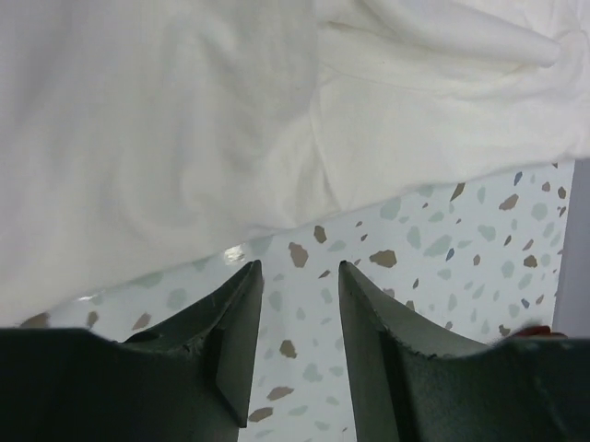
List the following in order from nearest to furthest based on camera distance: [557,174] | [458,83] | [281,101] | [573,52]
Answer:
1. [281,101]
2. [458,83]
3. [573,52]
4. [557,174]

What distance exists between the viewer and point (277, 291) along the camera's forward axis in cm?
25.5

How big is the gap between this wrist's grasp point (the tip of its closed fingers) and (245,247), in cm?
9.4

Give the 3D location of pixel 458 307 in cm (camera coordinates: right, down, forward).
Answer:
(14.0, 7.2, 32.4)

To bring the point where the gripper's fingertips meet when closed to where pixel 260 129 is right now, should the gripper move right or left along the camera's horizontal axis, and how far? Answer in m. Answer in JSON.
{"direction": "left", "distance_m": 0.024}

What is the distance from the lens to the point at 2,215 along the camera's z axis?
0.606 feet

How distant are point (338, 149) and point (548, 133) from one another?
19.1 centimetres

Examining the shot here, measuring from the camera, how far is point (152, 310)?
228mm

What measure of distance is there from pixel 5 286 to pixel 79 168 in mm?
78

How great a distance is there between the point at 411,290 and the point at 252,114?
18.9cm

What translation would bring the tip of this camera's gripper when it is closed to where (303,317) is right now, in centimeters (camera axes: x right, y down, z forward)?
(0.2, 4.9, 12.0)

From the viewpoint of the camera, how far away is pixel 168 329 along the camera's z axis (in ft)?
0.26

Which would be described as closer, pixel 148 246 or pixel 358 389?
pixel 358 389

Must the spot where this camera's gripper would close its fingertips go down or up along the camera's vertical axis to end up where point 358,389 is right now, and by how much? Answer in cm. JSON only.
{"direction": "down", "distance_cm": 2.8}

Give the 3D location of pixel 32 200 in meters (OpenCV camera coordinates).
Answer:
(-0.141, -0.014, 0.187)

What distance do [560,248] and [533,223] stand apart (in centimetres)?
5.4

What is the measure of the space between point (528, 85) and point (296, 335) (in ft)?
0.85

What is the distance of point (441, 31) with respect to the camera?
20.7 centimetres

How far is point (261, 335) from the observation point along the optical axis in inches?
10.31

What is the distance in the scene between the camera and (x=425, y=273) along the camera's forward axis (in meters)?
0.30

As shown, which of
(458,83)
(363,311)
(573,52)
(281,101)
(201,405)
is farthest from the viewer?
(573,52)

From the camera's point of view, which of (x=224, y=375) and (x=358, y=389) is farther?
(x=358, y=389)

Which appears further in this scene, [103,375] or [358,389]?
[358,389]

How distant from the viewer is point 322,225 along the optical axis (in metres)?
0.25

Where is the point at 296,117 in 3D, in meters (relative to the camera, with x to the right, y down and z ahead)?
(-0.004, -0.067, 0.221)

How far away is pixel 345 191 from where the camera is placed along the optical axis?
9.79 inches

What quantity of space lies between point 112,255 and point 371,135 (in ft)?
0.58
